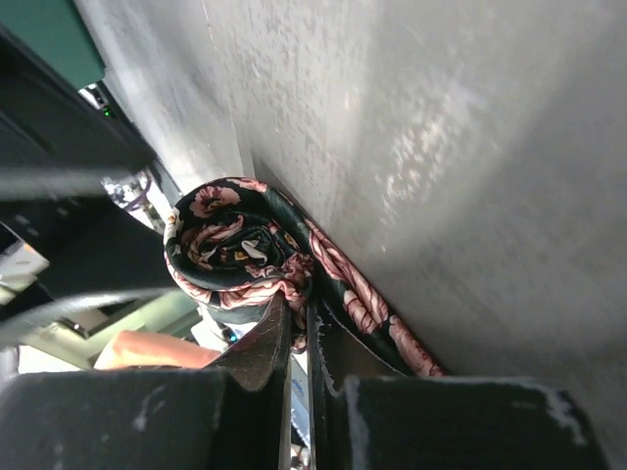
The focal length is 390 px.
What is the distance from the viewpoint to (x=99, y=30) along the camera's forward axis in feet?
0.975

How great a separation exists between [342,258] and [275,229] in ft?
0.113

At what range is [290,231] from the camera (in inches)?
5.20

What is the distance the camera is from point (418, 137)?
6.1cm

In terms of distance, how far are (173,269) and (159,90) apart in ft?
0.449

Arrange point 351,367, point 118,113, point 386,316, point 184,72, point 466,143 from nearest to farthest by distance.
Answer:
point 466,143 → point 351,367 → point 386,316 → point 184,72 → point 118,113

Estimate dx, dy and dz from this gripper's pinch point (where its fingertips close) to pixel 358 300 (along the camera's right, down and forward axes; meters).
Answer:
(0.016, -0.003, -0.041)

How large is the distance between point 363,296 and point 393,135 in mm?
53

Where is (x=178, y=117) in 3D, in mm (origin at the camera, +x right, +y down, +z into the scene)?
(-75, -67, 213)

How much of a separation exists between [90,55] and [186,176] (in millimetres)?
187

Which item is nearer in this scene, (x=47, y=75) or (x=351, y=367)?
(x=351, y=367)

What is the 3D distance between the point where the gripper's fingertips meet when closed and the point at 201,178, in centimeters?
13.9

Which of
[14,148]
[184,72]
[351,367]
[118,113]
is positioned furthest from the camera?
[118,113]

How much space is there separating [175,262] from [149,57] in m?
0.126

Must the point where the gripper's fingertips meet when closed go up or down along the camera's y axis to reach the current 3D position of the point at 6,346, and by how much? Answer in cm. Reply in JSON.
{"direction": "down", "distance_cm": 3.9}

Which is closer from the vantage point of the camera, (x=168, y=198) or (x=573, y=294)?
(x=573, y=294)

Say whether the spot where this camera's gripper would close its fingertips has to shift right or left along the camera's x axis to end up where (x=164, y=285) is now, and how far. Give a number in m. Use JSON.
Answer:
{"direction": "left", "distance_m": 0.076}

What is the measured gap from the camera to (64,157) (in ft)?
0.413

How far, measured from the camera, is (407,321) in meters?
0.100

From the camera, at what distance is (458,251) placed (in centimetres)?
6.7

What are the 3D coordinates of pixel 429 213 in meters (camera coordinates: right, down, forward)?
(0.021, -0.004, 0.069)

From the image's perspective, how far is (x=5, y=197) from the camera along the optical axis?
0.587 ft

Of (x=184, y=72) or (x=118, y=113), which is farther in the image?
(x=118, y=113)

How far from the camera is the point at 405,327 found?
0.100 m

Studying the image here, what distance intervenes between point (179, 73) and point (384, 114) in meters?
0.128

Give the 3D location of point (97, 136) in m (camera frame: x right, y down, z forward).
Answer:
(-0.075, -0.035, 0.131)

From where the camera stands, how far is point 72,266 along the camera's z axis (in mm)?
211
